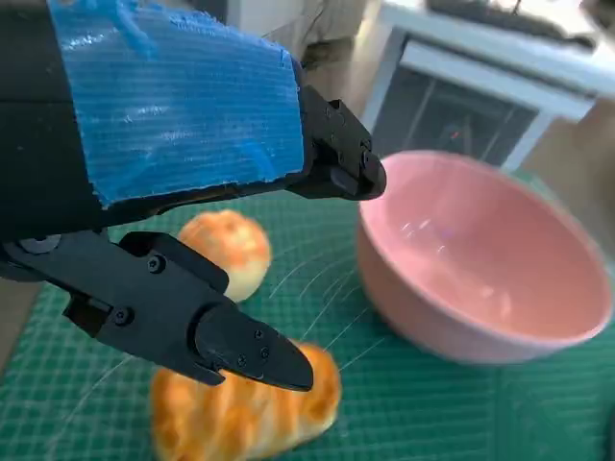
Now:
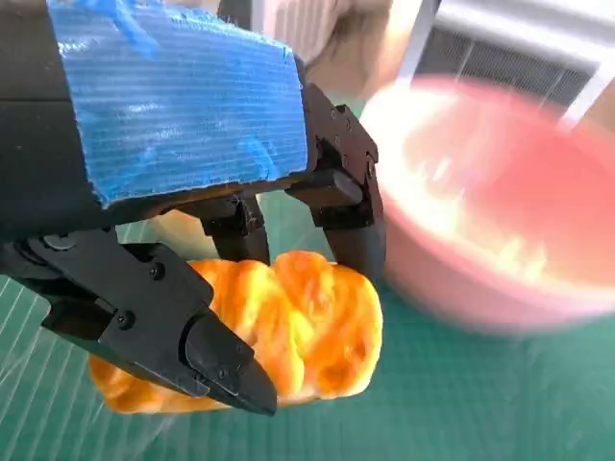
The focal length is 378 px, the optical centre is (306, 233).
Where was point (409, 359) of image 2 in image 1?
[401, 384]
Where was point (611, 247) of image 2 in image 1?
[561, 287]
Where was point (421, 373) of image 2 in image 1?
[411, 396]
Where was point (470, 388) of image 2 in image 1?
[452, 408]
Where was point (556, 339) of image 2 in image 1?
[520, 364]
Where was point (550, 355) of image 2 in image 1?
[515, 378]
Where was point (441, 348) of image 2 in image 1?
[427, 374]
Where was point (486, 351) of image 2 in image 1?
[464, 376]
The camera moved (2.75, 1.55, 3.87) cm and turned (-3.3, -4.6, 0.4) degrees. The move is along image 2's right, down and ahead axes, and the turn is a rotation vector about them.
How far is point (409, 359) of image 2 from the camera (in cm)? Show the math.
Match in image 1: (401, 384)
Lens distortion: small
Without the rotation = (401, 384) rotated by (3.3, 4.6, -0.4) degrees = (433, 362)
Shift in x = 433 − 409 = 24 px
Pixels from centre = 433 − 306 = 127 px
Depth = (focal length × move right − pixels from centre × move ahead) ÷ shift = (378 × 2.75 − 127 × 3.87) ÷ 24 = (1039.5 − 491.49) ÷ 24 = 548.01 ÷ 24 = 22.8 cm
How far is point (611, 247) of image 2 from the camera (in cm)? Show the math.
Match in image 1: (561, 287)
Lens distortion: small
Without the rotation = (561, 287) rotated by (3.3, 4.6, -0.4) degrees = (606, 266)
Shift in y = 266 − 247 = 19 px
Pixels from centre = 266 − 233 = 33 px
Depth = (focal length × move down − pixels from centre × move ahead) ÷ shift = (378 × 1.55 − 33 × 3.87) ÷ 19 = (585.9 − 127.71) ÷ 19 = 458.19 ÷ 19 = 24.1 cm
